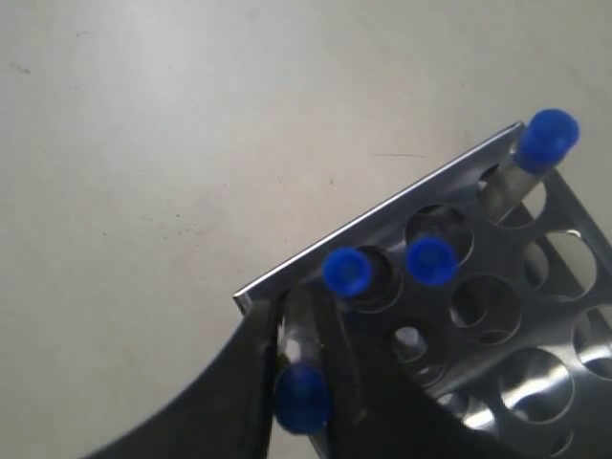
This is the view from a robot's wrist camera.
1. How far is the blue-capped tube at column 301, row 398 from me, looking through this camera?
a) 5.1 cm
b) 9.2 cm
b
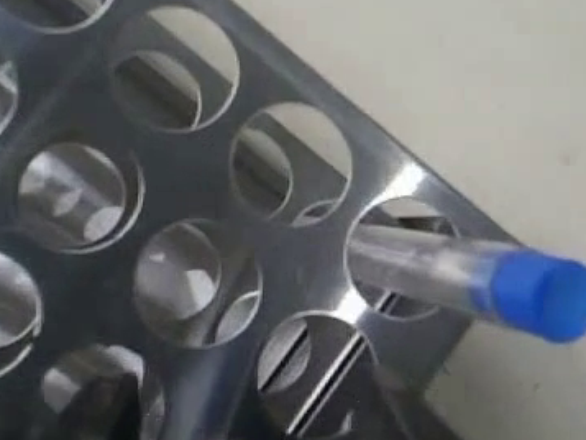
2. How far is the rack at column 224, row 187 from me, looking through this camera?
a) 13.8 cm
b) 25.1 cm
a
